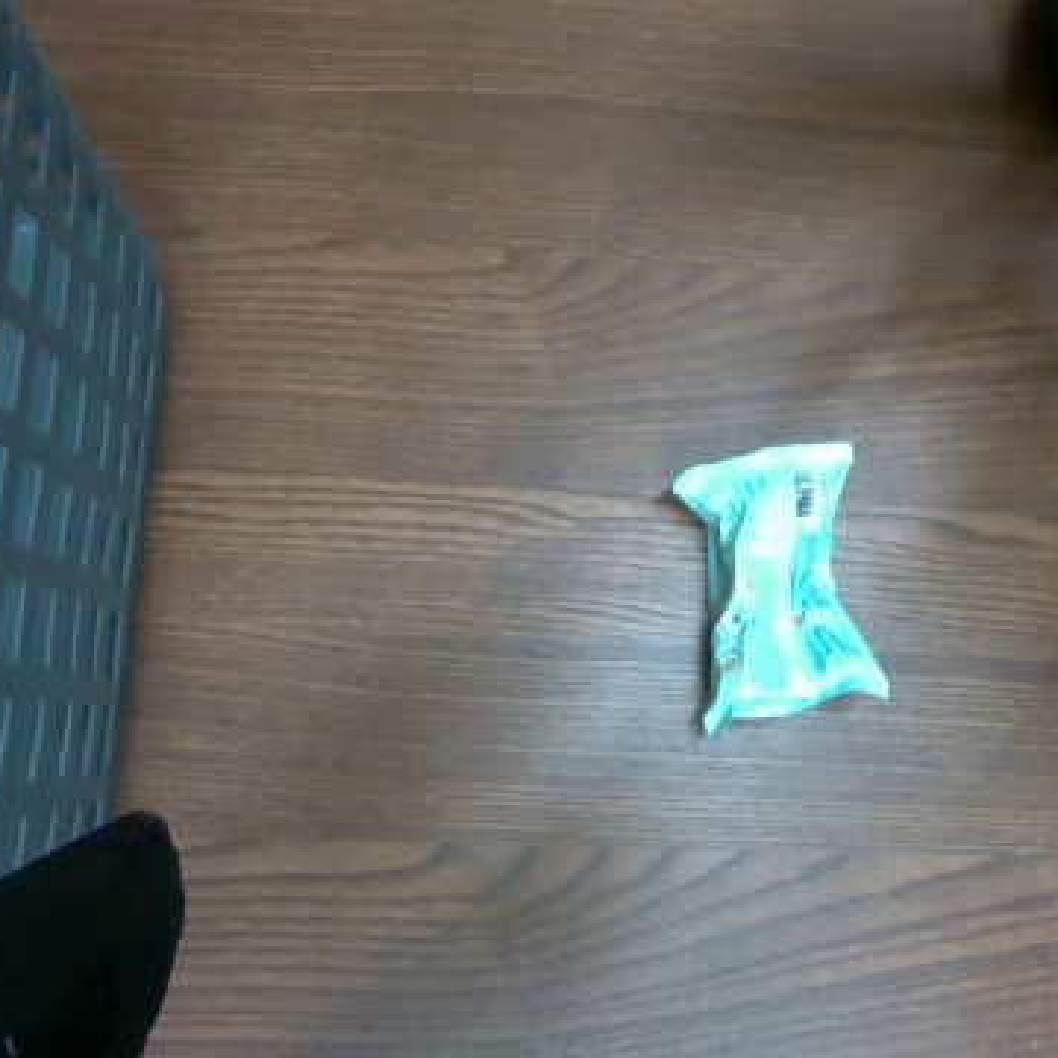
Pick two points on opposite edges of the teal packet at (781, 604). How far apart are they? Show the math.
True span ~ 12.1 cm
Edges: (758, 450), (797, 711)
Apparent span = sqrt((797 - 758)**2 + (711 - 450)**2) = 264 px
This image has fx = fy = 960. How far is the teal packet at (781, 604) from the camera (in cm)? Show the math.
Distance from the camera = focal length * true span / apparent span = 960 * 12.1 / 264 = 44.0 cm
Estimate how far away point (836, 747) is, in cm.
44.2
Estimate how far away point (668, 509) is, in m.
0.46
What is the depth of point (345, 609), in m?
0.43
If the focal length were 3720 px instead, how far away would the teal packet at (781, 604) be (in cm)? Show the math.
Distance from the camera = focal length * true span / apparent span = 3720 * 12.1 / 264 = 170.5 cm
